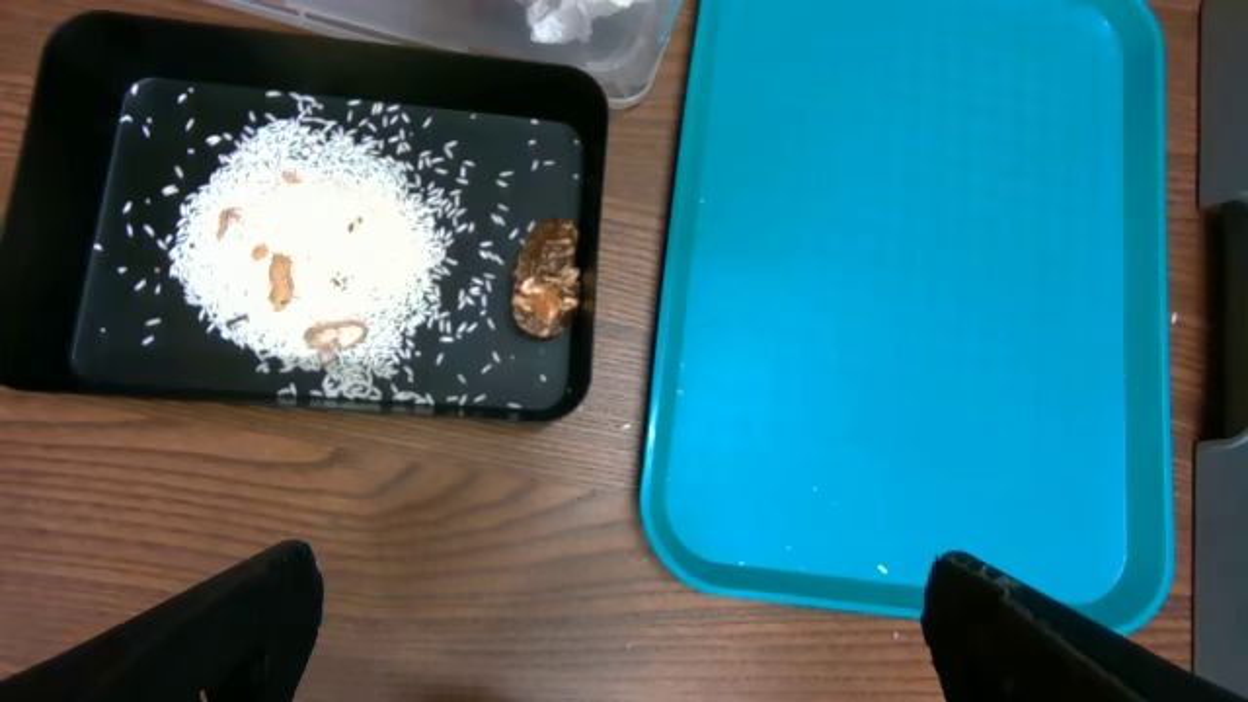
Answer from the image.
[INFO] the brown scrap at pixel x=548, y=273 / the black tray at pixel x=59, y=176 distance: 24 centimetres
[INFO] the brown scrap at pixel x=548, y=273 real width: 3 centimetres
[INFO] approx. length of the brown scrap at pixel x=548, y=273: 6 centimetres
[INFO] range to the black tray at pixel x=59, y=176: 30 centimetres
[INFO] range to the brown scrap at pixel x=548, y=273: 32 centimetres
